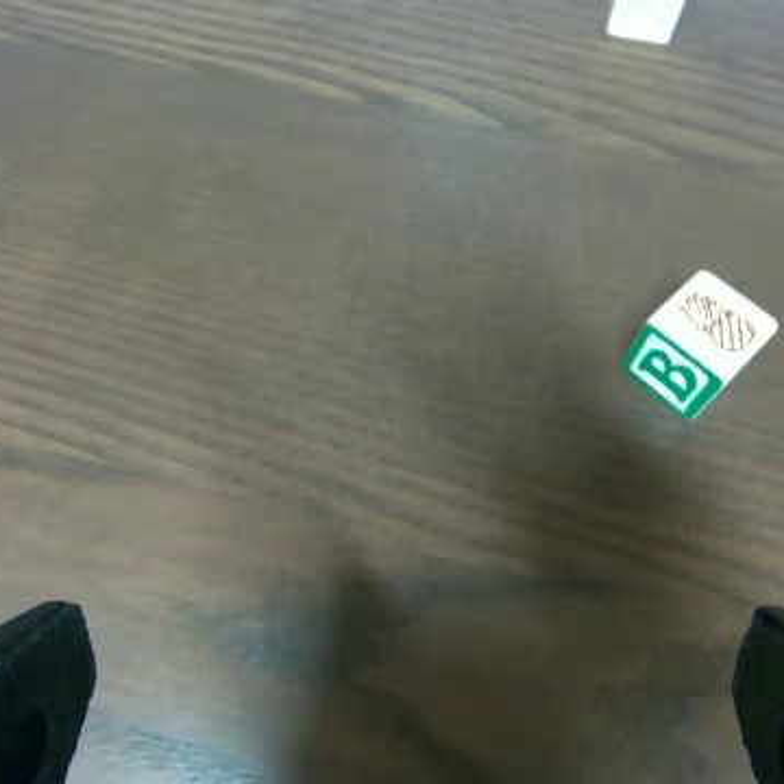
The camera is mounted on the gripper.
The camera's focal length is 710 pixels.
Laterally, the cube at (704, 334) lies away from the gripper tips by 3.6 inches to the right.
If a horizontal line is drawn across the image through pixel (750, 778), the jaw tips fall above it.
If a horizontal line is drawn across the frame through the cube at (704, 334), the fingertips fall below it.
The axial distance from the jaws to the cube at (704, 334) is 5.2 inches.
